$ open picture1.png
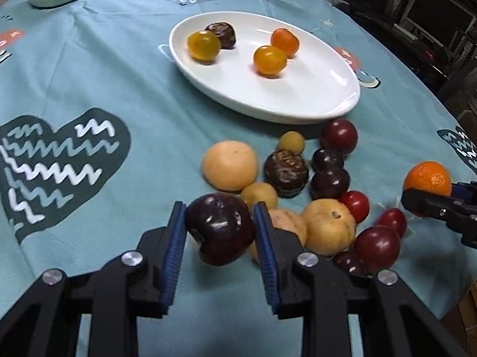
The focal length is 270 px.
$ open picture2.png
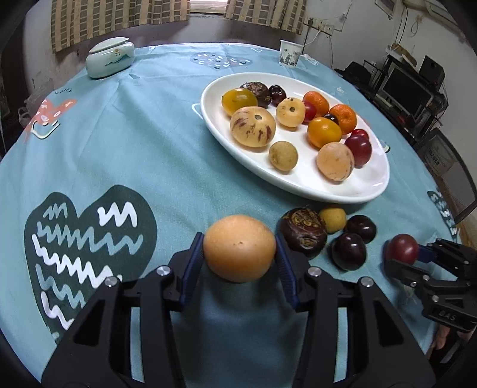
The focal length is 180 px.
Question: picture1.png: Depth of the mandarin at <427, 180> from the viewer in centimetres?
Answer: 16.3

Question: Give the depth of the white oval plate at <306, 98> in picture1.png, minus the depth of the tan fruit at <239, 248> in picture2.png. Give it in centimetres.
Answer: 22.1

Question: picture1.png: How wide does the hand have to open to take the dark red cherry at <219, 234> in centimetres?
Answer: 2.6

